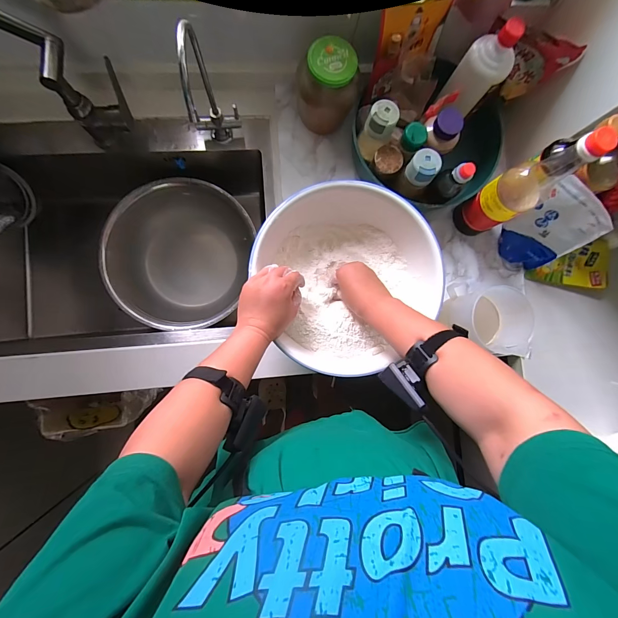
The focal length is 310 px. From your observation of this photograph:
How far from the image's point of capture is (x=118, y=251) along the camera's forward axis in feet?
2.214

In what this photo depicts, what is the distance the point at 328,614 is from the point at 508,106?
2.755 feet

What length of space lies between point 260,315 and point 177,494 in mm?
244

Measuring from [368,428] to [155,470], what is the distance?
0.875 feet

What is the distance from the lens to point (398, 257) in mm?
604

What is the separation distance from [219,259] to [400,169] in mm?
476

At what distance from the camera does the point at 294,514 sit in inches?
8.57

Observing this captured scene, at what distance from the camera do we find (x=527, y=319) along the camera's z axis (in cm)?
52.5

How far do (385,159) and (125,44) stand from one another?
19.45 inches

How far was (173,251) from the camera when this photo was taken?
0.748 meters

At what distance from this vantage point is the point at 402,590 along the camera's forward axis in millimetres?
168

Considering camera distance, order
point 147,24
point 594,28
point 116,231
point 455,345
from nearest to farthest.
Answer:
point 455,345, point 594,28, point 147,24, point 116,231

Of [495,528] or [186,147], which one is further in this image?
[186,147]

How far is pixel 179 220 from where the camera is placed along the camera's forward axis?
2.407ft

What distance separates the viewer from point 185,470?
0.294m

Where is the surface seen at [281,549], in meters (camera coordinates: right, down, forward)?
(-0.017, 0.149, 0.192)

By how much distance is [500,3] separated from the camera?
18.90 inches

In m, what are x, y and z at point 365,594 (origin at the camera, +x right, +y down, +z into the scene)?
(0.032, 0.160, 0.174)

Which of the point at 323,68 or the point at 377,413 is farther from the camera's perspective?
the point at 377,413

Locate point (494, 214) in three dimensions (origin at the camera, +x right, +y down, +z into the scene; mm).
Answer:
(330, -169, 552)

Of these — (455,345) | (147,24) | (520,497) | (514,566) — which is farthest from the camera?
(147,24)

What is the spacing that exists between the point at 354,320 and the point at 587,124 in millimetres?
488

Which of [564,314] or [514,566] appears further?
[564,314]
